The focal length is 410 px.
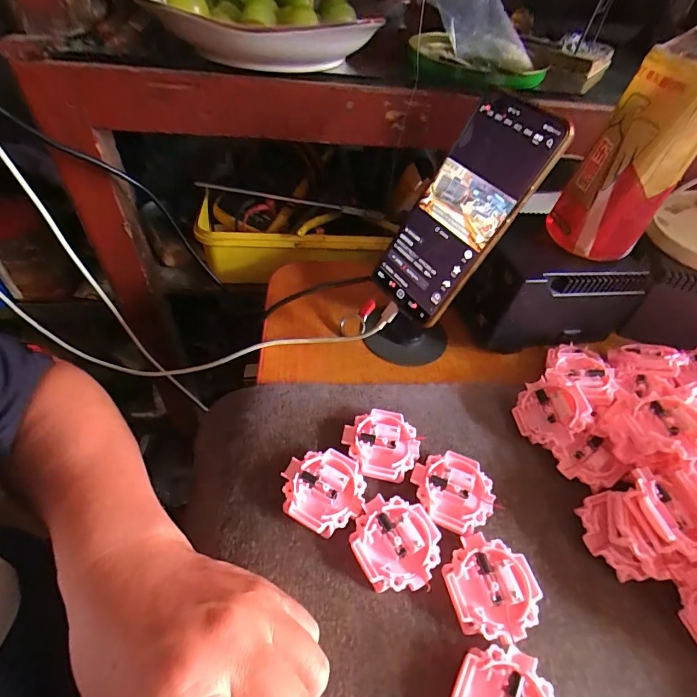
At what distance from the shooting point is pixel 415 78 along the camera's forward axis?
1.150 ft

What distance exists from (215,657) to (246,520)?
0.341 feet

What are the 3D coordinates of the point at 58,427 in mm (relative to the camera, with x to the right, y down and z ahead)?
(-196, 53, 275)

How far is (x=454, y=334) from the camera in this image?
385mm

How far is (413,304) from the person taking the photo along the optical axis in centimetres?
33.2

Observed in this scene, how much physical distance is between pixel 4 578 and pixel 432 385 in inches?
12.39

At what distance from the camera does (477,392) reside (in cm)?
35.4

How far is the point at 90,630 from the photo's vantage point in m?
0.184

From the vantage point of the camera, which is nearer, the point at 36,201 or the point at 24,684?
the point at 24,684

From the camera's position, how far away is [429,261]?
1.054 feet

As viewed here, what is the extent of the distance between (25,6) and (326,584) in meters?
0.460

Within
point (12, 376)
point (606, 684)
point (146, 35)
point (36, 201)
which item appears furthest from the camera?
point (36, 201)

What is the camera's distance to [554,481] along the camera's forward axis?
0.990 feet

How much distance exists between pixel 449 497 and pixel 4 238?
0.668m

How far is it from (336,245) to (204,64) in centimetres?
21.0

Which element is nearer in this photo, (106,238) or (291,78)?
(291,78)

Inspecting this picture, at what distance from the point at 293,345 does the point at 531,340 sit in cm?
22.5

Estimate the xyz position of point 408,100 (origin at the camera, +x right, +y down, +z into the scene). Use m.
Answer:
(0.053, -0.219, 0.360)

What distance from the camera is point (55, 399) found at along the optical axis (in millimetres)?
289

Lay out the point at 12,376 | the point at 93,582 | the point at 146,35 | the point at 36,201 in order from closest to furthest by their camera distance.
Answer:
the point at 93,582 < the point at 12,376 < the point at 146,35 < the point at 36,201

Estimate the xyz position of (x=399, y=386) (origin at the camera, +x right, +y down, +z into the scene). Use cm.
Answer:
(4.4, 3.2, 34.9)

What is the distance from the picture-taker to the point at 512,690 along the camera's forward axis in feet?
0.680
